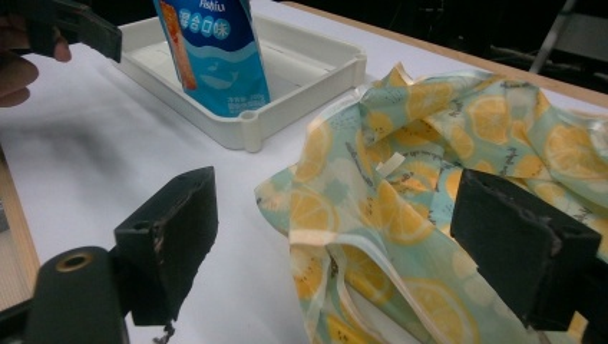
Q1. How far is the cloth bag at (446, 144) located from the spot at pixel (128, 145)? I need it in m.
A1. 0.293 m

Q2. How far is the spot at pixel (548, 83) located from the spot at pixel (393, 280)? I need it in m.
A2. 0.452 m

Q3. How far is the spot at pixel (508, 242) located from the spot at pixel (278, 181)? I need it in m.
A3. 0.162 m

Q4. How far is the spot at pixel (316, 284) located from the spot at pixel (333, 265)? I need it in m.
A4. 0.015 m

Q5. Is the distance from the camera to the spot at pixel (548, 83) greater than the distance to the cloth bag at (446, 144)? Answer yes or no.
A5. yes

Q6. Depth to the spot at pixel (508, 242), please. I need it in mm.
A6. 76 mm

